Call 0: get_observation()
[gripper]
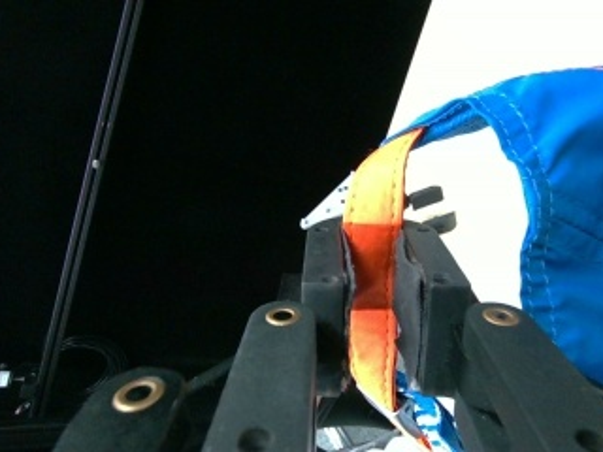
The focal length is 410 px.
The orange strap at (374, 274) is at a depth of 11.3 centimeters.
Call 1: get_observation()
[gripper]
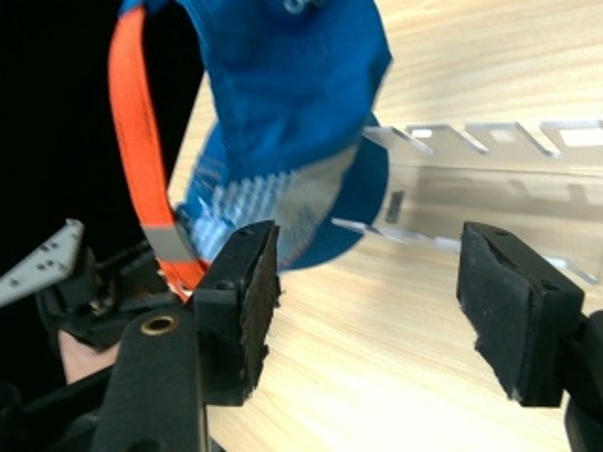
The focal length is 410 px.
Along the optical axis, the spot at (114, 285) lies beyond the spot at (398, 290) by 7.6 centimeters.
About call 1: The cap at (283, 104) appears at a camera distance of 15.2 centimeters.
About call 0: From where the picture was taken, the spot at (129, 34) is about 106.0 centimeters away.
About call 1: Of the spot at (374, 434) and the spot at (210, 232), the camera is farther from the spot at (374, 434).
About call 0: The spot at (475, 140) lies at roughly 49.9 centimeters from the camera.
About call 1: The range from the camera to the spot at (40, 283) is 33.2 centimeters.
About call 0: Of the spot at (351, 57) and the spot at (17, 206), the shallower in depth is the spot at (17, 206).
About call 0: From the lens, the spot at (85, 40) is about 104.4 centimeters away.
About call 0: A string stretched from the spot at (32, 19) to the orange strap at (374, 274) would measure 120.5 centimeters.
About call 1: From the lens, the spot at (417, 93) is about 32.8 centimeters away.
